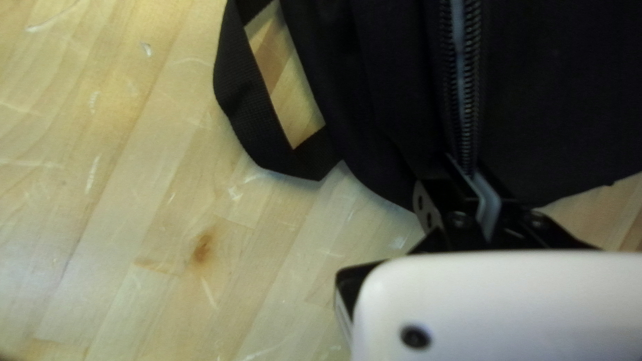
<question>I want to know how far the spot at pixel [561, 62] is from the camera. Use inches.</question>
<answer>Around 8.3 inches.</answer>
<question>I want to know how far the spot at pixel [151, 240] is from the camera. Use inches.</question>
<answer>Around 7.8 inches.</answer>
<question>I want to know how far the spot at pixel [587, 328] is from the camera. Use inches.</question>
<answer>Around 2.5 inches.</answer>
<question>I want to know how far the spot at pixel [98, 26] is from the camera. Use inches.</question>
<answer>Around 6.6 inches.</answer>
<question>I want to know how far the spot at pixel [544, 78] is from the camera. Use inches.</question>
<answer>Around 8.4 inches.</answer>
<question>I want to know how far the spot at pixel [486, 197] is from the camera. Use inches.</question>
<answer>Around 4.9 inches.</answer>
